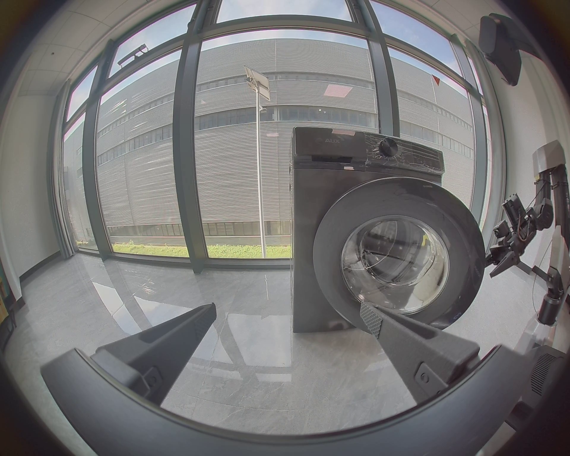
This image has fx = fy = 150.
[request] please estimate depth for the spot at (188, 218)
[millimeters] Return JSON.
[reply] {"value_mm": 982}
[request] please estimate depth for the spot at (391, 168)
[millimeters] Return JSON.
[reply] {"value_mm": 400}
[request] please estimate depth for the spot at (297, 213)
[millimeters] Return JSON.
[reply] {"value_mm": 453}
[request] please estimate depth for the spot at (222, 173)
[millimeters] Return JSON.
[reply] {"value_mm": 1026}
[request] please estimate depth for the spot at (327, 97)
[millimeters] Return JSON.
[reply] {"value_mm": 849}
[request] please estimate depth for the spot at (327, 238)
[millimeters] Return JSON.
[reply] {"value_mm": 444}
